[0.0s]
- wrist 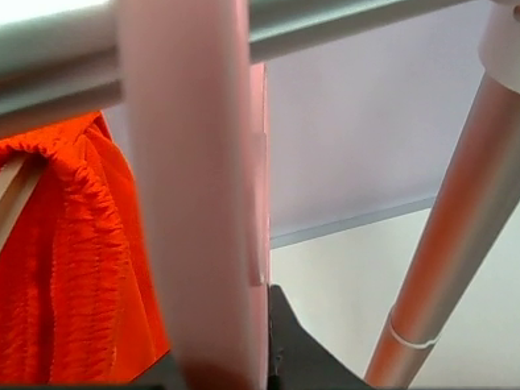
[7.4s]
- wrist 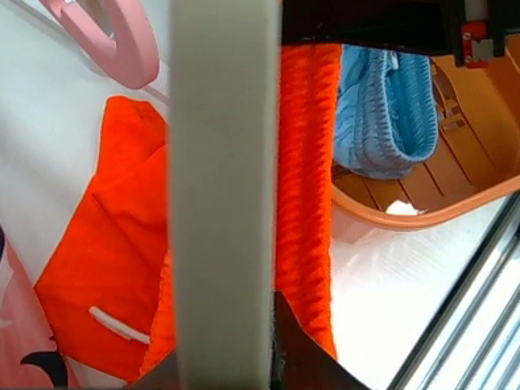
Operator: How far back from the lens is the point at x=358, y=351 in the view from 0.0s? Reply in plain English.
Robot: It's roughly 22.4 inches from the lens.
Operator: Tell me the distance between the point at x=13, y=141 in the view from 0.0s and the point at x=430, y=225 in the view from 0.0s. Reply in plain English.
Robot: Just about 5.6 inches.
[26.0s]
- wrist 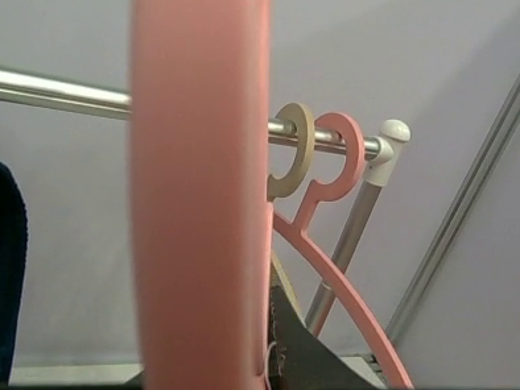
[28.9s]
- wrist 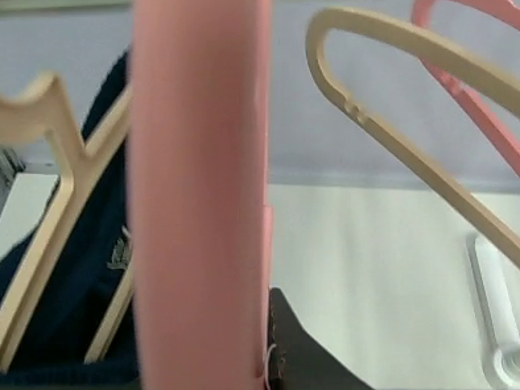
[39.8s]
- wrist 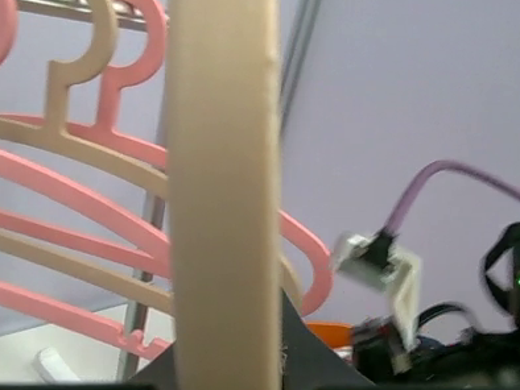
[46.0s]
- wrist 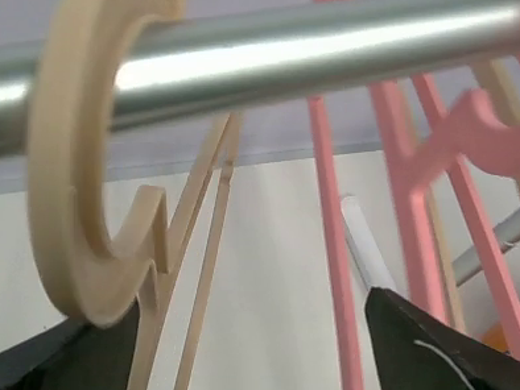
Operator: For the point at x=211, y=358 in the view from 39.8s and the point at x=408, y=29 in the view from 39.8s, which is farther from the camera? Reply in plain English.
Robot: The more distant is the point at x=408, y=29 in the view from 39.8s.
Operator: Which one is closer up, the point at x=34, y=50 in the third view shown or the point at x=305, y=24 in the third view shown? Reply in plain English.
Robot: The point at x=34, y=50 in the third view shown, by the look of it.
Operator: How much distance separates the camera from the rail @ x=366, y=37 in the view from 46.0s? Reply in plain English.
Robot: The camera is 4.5 inches from the rail @ x=366, y=37 in the view from 46.0s.
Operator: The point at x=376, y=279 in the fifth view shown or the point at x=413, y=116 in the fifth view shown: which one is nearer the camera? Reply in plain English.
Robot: The point at x=376, y=279 in the fifth view shown is closer.
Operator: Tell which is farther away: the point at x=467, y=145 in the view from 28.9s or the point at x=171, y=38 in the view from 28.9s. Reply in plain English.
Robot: The point at x=467, y=145 in the view from 28.9s is deeper.
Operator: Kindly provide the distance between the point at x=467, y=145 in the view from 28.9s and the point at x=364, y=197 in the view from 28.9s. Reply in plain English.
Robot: My estimate is 6.2 inches.
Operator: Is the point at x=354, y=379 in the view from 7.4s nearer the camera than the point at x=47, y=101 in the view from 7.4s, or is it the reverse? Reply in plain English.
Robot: Should be the point at x=354, y=379 in the view from 7.4s.
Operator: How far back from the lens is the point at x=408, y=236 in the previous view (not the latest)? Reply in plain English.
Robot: It's roughly 35.3 inches from the lens.
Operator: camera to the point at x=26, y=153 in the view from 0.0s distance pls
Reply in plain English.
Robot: Approximately 7.5 inches.
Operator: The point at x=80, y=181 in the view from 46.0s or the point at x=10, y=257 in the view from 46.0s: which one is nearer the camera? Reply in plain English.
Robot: That's the point at x=80, y=181 in the view from 46.0s.
